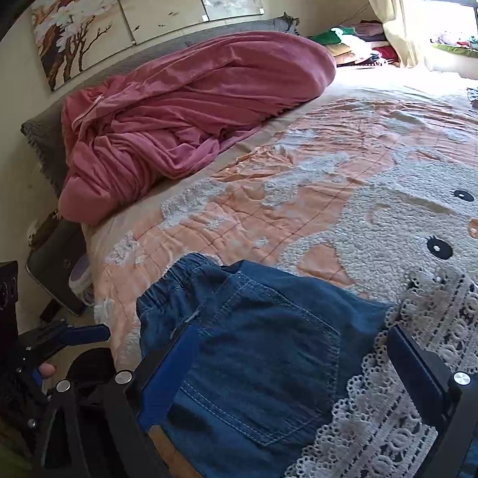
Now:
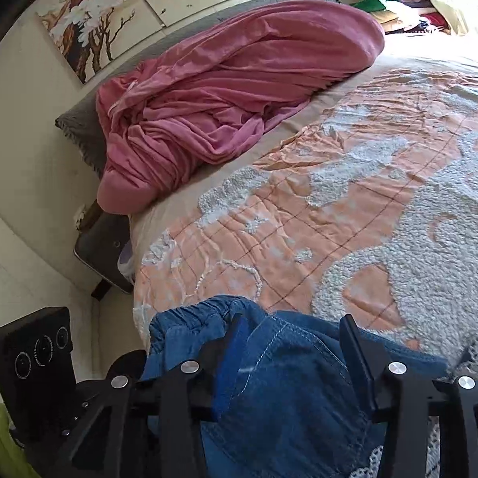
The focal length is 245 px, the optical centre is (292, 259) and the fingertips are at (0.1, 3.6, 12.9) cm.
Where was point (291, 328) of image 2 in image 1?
[252, 285]
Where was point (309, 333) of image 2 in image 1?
[269, 288]
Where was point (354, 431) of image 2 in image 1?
[325, 365]
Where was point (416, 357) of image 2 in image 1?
[369, 302]
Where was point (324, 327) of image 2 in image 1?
[287, 281]
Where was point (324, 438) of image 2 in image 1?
[297, 378]
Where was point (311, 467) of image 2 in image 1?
[290, 412]
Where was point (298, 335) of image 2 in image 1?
[258, 292]
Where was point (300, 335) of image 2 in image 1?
[260, 291]
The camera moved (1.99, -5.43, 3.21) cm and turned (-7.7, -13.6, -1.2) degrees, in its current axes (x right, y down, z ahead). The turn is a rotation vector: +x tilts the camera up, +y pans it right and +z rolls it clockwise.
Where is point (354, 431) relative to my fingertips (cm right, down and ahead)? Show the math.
In image 1: (325, 365)
Lens distortion: too large to triangulate
Depth by eye ≈ 12.0 cm
Right of the camera ≈ 3.8 cm
Down from the camera ≈ 10.6 cm
Offset = (right, down, depth) − fingertips = (3.8, 10.6, 12.0) − (0.1, 3.6, 12.9) = (3.7, 7.0, -0.9) cm
Between the fingers? no
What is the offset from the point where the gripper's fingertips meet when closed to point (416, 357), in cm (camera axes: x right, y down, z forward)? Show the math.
In image 1: (369, 302)
Lens distortion: too large to triangulate
Depth by eye ≈ 14.1 cm
Right of the camera ≈ 8.4 cm
Down from the camera ≈ 6.6 cm
Offset = (right, down, depth) − fingertips = (8.4, 6.6, 14.1) − (0.1, 3.6, 12.9) = (8.3, 3.0, 1.2) cm
Between the fingers? no
